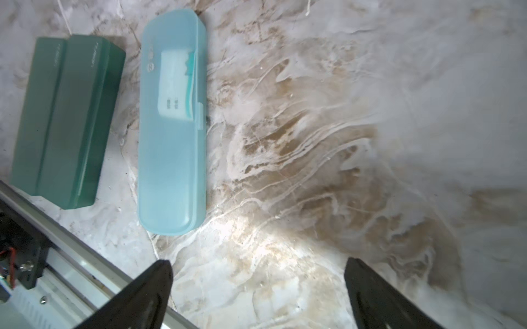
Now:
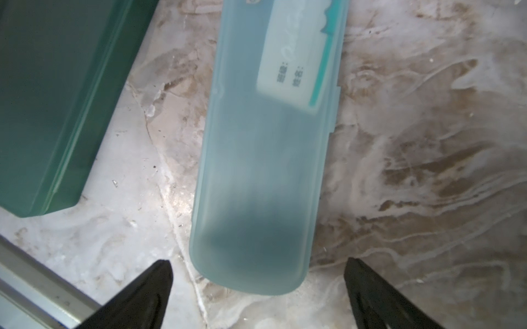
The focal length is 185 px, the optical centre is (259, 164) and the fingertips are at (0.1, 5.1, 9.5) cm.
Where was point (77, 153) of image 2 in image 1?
[88, 172]
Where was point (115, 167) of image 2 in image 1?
[109, 178]
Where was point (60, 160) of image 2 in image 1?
[79, 176]
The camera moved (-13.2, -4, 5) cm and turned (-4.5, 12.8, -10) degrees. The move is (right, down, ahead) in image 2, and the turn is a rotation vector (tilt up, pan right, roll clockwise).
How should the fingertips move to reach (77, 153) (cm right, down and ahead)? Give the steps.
In image 1: (88, 172)
Lens distortion: small
Corrected for the turn = (88, 172) rotated by (4.5, -12.8, 10) degrees = (-9, 114)
Disparity in x = -9 - 77 = -86 px
Pixels from centre = -9 - 259 = -268 px
Depth = (focal length * move right - pixels from centre * move ahead) / disparity = (185 * (-13.2) - (-268) * 5) / (-86) = (-2442 - (-1340)) / (-86) = -1102 / (-86) = 12.8 cm
Right of the camera = (x - centre x) * depth / focal length = (77 - 259) * 12.8 / 185 = -12.6 cm
Down from the camera = (y - centre y) * depth / focal length = (153 - 164) * 12.8 / 185 = -0.8 cm
Offset = (right, down, depth) - fingertips = (-12.6, -0.8, 12.8) - (0.1, 5.1, 9.5) = (-12.7, -5.9, 3.3) cm
If I closed now, would that point be between the fingertips? no
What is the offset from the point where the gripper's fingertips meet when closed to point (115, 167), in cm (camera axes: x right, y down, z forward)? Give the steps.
In image 1: (109, 178)
Lens distortion: small
Corrected for the turn = (109, 178) rotated by (4.5, -12.8, 10) degrees = (24, 128)
Disparity in x = 24 - 115 = -91 px
Pixels from centre = 24 - 259 = -235 px
Depth = (focal length * move right - pixels from centre * move ahead) / disparity = (185 * (-13.2) - (-235) * 5) / (-91) = (-2442 - (-1175)) / (-91) = -1267 / (-91) = 13.9 cm
Right of the camera = (x - centre x) * depth / focal length = (115 - 259) * 13.9 / 185 = -10.8 cm
Down from the camera = (y - centre y) * depth / focal length = (167 - 164) * 13.9 / 185 = 0.2 cm
Offset = (right, down, depth) - fingertips = (-10.8, 0.2, 13.9) - (0.1, 5.1, 9.5) = (-10.9, -4.9, 4.4) cm
If I closed now, would that point be between the fingertips? no
